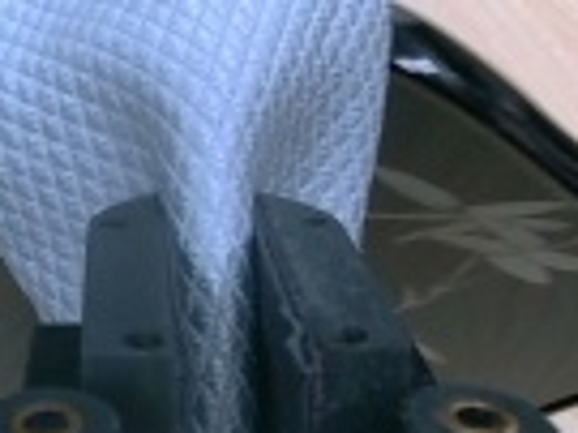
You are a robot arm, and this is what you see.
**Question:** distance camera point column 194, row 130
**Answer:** 9.2cm or so.

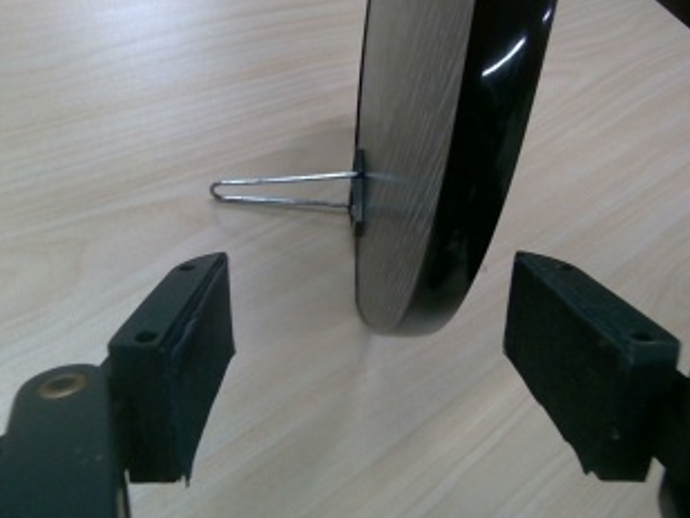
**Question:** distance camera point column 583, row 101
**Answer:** 36.8cm or so.

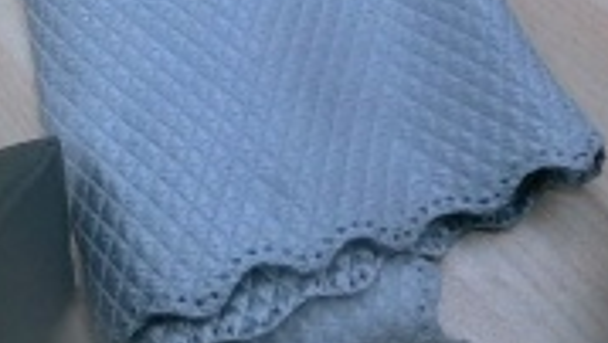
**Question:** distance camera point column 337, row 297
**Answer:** 9.4cm or so.

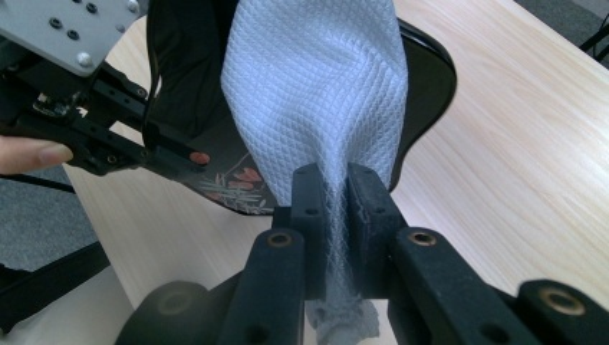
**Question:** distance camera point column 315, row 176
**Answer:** 9.1cm or so.

